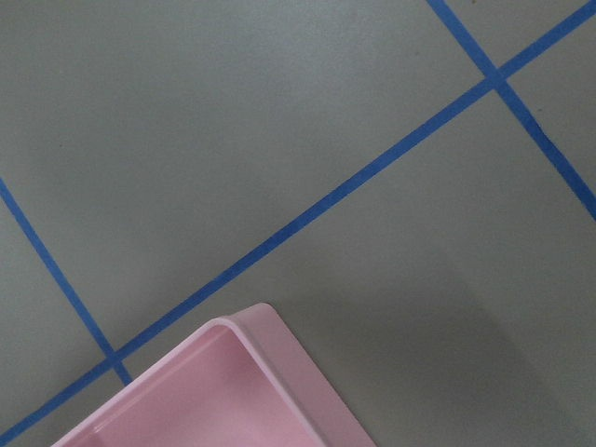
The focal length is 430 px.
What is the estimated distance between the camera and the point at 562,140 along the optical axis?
0.316 metres

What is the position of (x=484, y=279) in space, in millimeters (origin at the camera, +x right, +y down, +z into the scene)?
(143, 44, 329)

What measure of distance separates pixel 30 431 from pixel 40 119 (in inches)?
11.57

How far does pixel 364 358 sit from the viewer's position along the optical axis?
34.7 cm

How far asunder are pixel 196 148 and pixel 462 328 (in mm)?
261

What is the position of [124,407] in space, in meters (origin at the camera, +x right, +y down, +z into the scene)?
(-0.155, 0.165, 0.381)

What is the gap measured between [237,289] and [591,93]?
12.23 inches

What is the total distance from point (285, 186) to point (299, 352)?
0.133m

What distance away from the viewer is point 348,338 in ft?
1.145

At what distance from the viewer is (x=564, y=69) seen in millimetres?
315

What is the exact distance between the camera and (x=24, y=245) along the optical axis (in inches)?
15.81

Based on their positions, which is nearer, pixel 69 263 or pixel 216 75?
pixel 216 75

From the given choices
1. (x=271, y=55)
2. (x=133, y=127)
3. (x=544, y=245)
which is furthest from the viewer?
(x=133, y=127)

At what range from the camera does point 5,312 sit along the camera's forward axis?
1.336 feet

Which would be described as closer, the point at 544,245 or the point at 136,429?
the point at 544,245

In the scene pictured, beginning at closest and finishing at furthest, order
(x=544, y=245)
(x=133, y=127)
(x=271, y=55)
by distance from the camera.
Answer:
(x=544, y=245) → (x=271, y=55) → (x=133, y=127)

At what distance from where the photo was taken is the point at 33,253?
1.313ft

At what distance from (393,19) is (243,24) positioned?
122 mm

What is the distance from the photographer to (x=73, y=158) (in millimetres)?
389

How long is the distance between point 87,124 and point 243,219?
0.554 ft

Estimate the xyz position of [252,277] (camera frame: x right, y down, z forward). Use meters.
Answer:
(-0.038, 0.047, 0.362)

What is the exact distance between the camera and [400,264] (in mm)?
340
